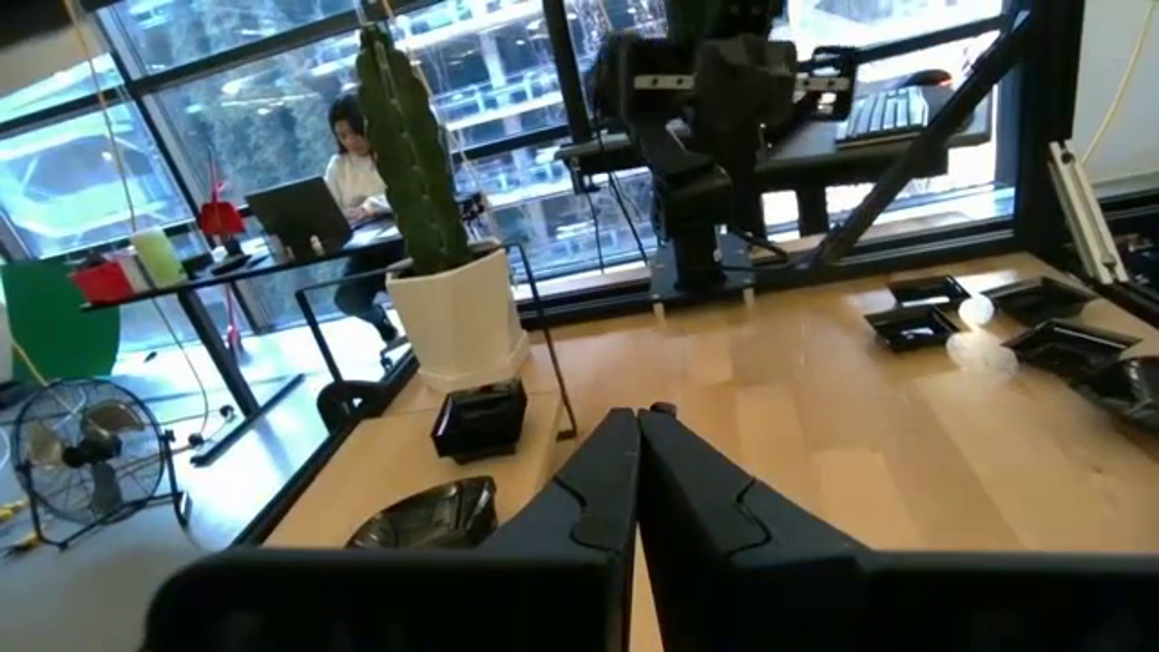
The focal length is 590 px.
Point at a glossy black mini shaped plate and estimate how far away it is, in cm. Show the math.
Pixel: (911, 328)
Endpoints: (878, 334), (951, 320)
Size in pixels = sqrt((951 - 878)^2 + (334 - 320)^2) = 74 px
Physical size ≈ 6.7 cm
Depth = focal length * physical size / size in pixels = 590 * 6.7 / 74 = 53.4 cm
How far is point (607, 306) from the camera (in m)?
0.758
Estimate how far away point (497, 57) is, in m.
3.121
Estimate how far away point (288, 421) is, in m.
2.790
